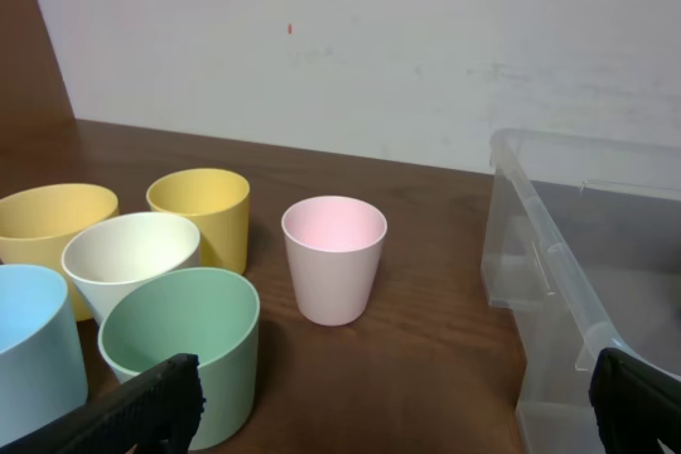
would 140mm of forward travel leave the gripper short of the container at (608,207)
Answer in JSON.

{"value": true}

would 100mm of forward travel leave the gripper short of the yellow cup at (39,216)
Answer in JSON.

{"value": true}

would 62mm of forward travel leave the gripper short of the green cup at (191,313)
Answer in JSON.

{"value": true}

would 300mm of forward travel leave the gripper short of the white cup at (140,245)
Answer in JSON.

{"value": false}

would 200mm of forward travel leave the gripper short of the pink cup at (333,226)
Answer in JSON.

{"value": true}

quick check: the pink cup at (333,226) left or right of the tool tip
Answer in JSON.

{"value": "left"}

